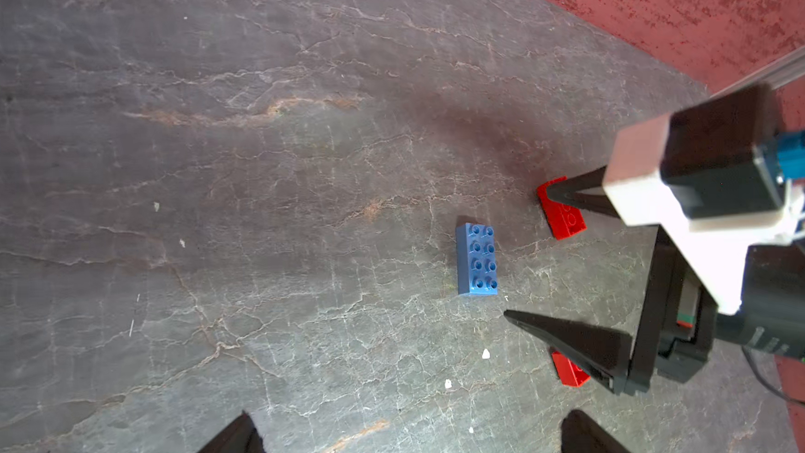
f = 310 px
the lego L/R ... right
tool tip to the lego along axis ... 19.4 cm
